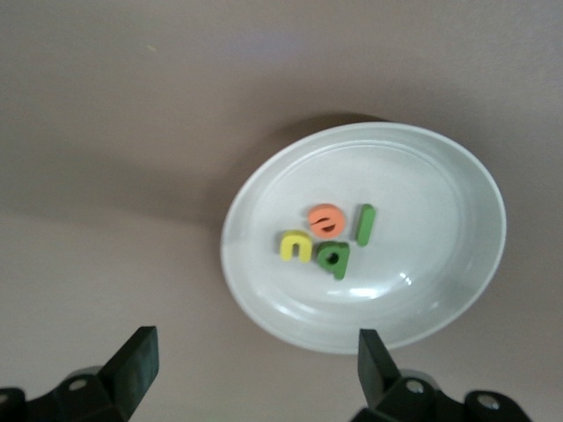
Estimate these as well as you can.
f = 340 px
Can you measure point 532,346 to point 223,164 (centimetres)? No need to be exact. 33
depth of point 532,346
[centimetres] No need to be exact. 32
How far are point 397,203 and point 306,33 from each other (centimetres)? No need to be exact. 13
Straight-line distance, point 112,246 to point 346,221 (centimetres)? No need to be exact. 19
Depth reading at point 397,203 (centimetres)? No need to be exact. 24
